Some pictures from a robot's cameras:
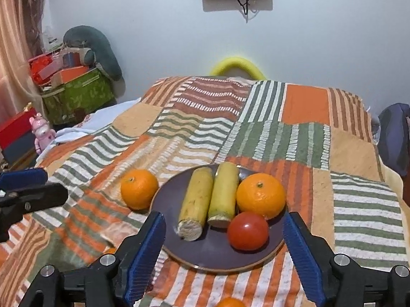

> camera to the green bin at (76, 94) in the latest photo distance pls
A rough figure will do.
120 cm
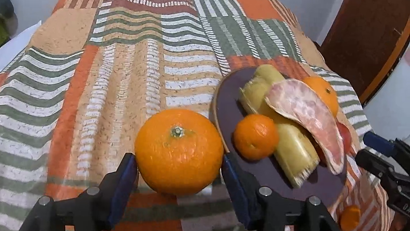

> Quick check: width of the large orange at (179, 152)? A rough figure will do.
6 cm
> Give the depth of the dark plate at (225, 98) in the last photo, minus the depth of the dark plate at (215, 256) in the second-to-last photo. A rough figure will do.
-8 cm
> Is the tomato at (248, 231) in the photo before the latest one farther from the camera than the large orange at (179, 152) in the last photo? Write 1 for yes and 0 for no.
1
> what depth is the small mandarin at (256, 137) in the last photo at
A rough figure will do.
12 cm
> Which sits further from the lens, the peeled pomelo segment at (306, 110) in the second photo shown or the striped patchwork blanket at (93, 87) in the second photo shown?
The striped patchwork blanket
